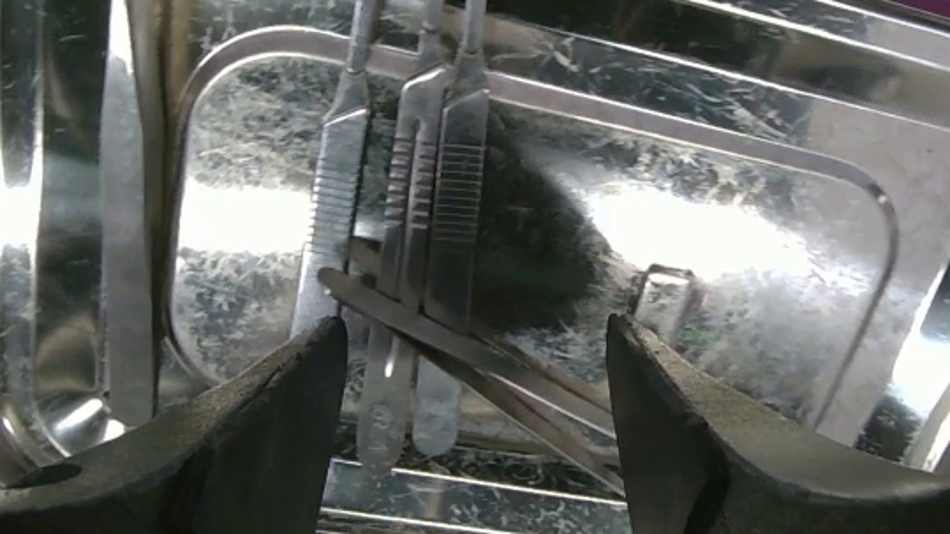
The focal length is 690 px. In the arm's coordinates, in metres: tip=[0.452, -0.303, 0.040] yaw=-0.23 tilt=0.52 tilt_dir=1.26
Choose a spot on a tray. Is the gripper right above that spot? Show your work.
Tray: at (808, 173)
Going straight down, the gripper lands at: (477, 294)
Error right in the picture ≈ 0.076 m
Error up in the picture ≈ 0.029 m
Picture right, in the arm's axes = (cos(yaw), sin(yaw)) = (cos(-0.23), sin(-0.23)) = (0.974, -0.228)
Picture up, in the arm's axes = (-sin(yaw), cos(yaw)) = (0.228, 0.974)
Move = error right × picture right + error up × picture up = 0.076 × (0.974, -0.228) + 0.029 × (0.228, 0.974) = (0.081, 0.011) m
Goal = tip + move = (0.452, -0.303) + (0.081, 0.011) = (0.533, -0.292) m
Distance to move = √(0.081² + 0.011²) = 0.082 m
Lined up (within 0.02 m)? 0.082 ≥ 0.02, so no
